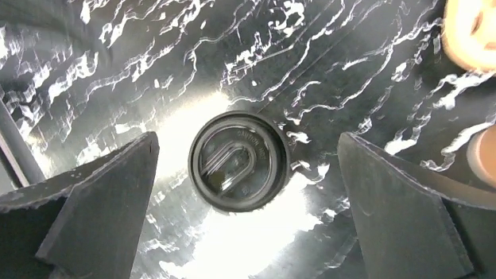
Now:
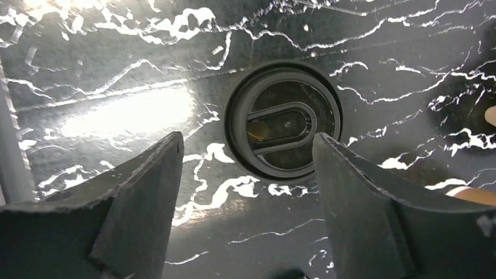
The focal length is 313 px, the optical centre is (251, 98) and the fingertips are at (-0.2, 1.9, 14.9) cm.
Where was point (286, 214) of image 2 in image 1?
[330, 243]
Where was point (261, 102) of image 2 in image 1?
[206, 156]
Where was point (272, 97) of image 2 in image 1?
[212, 149]
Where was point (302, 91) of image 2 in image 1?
[231, 133]
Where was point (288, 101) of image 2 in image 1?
[224, 145]
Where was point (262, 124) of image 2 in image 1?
[218, 172]
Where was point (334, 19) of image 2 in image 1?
[271, 65]
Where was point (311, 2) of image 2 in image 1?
[248, 64]
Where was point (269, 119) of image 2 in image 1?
[223, 165]
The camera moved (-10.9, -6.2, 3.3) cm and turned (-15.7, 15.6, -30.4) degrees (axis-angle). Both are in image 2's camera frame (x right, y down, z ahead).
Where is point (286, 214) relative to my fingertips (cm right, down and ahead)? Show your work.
In image 1: (330, 243)
Lens distortion: small
With the camera's turn undone = (330, 243) rotated by (15.7, -15.6, 30.4) degrees = (188, 148)
Disparity in x = 188 - 286 = -98 px
Pixels from centre = 188 - 251 = -63 px
Depth = (focal length * move right - pixels from centre * move ahead) / disparity = (313 * (-10.9) - (-63) * 3.3) / (-98) = (-3411.7 - (-207.9)) / (-98) = -3203.8 / (-98) = 32.7 cm
Right of the camera = (x - centre x) * depth / focal length = (286 - 251) * 32.7 / 313 = 3.7 cm
Down from the camera = (y - centre y) * depth / focal length = (214 - 98) * 32.7 / 313 = 12.1 cm
From the fingertips = (right, down, depth) - fingertips = (3.7, 12.1, 32.7) - (-0.2, 1.9, 14.9) = (3.9, 10.2, 17.8) cm
Between the fingers? no
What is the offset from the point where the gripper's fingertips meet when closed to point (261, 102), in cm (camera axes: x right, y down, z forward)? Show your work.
In image 1: (206, 156)
Lens distortion: small
With the camera's turn undone = (206, 156) rotated by (15.7, -15.6, 30.4) degrees = (114, 17)
Disparity in x = 114 - 261 = -147 px
Pixels from centre = 114 - 251 = -137 px
Depth = (focal length * move right - pixels from centre * move ahead) / disparity = (313 * (-10.9) - (-137) * 3.3) / (-147) = (-3411.7 - (-452.1)) / (-147) = -2959.6 / (-147) = 20.1 cm
Right of the camera = (x - centre x) * depth / focal length = (261 - 251) * 20.1 / 313 = 0.6 cm
Down from the camera = (y - centre y) * depth / focal length = (102 - 98) * 20.1 / 313 = 0.3 cm
From the fingertips = (right, down, depth) - fingertips = (0.6, 0.3, 20.1) - (-0.2, 1.9, 14.9) = (0.8, -1.6, 5.2) cm
Between the fingers? no
